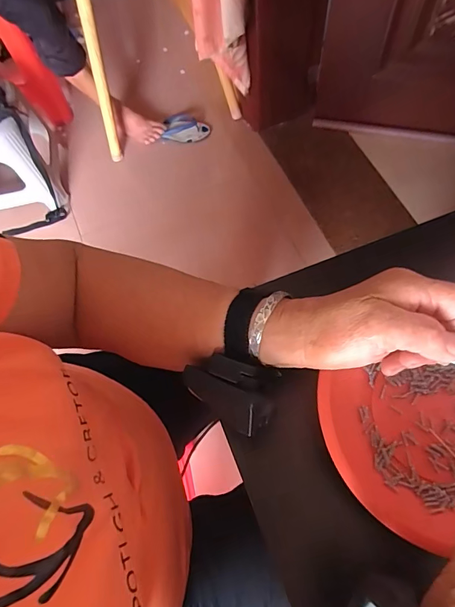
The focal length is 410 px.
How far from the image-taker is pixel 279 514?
1.168 ft

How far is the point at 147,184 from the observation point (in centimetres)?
147.9

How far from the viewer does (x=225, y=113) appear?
5.137 ft

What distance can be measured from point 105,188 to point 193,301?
1.35 m

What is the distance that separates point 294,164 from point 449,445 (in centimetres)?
133.6

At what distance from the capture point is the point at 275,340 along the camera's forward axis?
26.5cm

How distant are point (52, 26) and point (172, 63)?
565 mm

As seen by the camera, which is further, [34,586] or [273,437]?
[273,437]

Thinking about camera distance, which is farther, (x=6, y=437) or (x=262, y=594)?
(x=262, y=594)

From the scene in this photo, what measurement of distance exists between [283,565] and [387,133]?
1455mm

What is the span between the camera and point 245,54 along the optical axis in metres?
1.22

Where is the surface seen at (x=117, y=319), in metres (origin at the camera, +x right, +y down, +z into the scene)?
(-0.085, 0.013, 0.321)

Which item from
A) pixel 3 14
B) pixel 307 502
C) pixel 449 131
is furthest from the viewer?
pixel 449 131

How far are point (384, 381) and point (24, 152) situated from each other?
3.991 feet

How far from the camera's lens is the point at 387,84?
1.28 meters

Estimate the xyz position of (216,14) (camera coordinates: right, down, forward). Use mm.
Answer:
(-28, -776, 1112)

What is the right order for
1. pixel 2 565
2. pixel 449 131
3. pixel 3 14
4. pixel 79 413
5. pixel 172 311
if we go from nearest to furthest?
pixel 2 565 < pixel 79 413 < pixel 172 311 < pixel 3 14 < pixel 449 131

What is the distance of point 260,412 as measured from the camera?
10.52 inches

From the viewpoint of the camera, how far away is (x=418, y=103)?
4.302ft

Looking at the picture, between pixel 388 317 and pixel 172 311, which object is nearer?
pixel 388 317

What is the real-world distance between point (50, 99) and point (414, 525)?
1.62 metres

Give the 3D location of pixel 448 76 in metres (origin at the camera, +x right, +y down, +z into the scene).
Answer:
(0.661, -0.674, 1.214)

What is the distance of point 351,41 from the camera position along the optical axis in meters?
1.33
